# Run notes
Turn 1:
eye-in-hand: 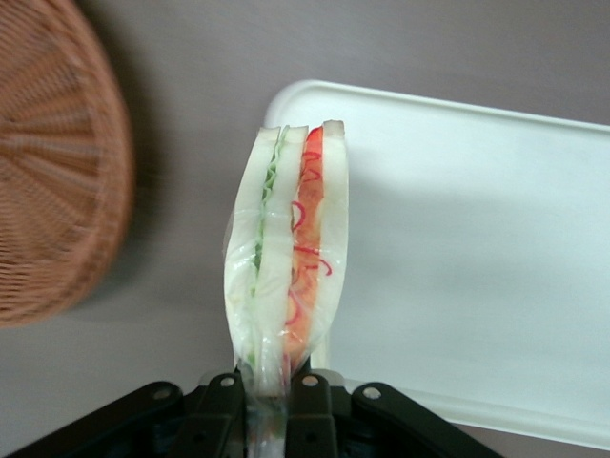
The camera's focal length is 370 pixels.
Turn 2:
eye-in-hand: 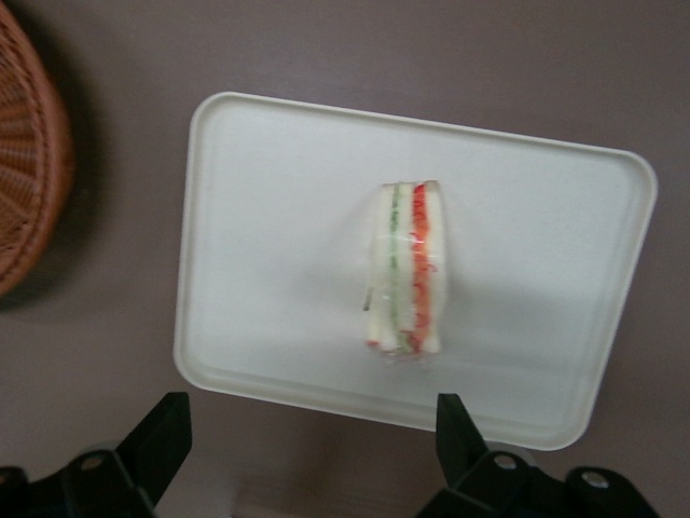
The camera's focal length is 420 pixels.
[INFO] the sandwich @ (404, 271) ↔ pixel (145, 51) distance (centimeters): 28.1
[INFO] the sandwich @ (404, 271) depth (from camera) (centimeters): 33.9
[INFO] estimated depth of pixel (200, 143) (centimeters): 35.4
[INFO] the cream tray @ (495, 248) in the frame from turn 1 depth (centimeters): 28.9
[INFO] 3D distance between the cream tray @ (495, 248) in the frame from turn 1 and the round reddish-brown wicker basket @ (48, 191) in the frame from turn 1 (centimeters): 35.8
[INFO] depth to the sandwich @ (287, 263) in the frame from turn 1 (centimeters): 14.3
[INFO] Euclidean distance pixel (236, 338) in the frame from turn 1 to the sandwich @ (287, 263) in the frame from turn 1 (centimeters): 3.4
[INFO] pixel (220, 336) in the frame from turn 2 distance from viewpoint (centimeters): 38.9
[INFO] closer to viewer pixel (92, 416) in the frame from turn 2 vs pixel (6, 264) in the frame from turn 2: pixel (6, 264) in the frame from turn 2
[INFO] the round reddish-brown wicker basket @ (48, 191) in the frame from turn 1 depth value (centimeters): 29.5
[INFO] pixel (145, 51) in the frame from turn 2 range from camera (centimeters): 34.5
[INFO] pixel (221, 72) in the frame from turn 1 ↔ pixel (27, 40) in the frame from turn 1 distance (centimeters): 13.6
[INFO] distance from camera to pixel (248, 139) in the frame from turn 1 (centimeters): 28.1
